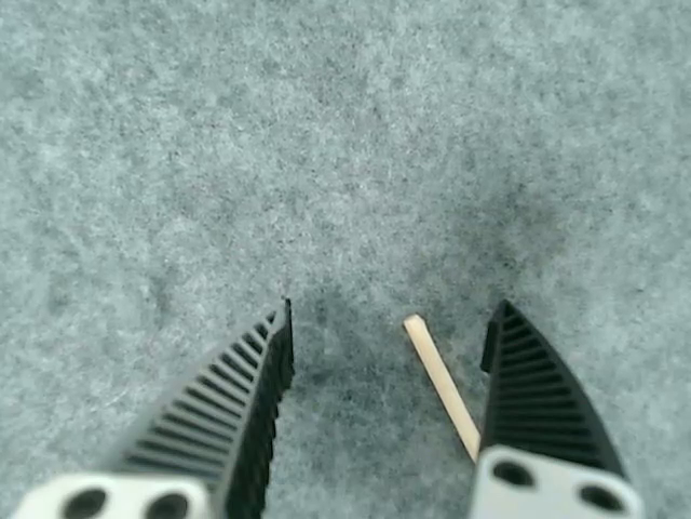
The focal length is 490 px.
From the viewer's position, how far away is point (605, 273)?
0.522ft

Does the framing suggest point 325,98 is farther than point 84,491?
Yes

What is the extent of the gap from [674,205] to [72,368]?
0.631ft

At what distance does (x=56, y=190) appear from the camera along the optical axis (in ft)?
0.43

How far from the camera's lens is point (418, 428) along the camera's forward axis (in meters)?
0.15

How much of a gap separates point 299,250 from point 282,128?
0.04 m

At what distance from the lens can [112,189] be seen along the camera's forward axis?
13.3 cm

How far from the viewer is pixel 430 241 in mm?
149

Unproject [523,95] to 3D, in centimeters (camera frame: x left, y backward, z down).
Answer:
(-5.6, -15.3, -5.2)

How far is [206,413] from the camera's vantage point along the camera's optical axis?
0.294ft

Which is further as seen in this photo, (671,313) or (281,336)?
(671,313)

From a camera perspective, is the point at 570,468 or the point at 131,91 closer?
the point at 570,468

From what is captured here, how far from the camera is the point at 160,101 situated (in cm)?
13.5

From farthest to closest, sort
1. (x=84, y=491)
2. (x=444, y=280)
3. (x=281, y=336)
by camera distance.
(x=444, y=280), (x=281, y=336), (x=84, y=491)

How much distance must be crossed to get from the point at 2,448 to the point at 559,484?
0.14 meters

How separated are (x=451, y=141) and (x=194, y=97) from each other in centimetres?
7.6

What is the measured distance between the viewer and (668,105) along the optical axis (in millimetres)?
163

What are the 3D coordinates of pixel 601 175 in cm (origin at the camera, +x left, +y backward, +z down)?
(-8.3, -15.8, -2.8)

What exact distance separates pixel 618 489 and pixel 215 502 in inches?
2.30

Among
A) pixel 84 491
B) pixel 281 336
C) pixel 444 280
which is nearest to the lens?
pixel 84 491

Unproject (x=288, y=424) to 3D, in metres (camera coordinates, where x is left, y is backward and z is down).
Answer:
(0.016, -0.143, 0.048)

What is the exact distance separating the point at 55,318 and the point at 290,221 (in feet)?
0.22

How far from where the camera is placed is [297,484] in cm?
14.4
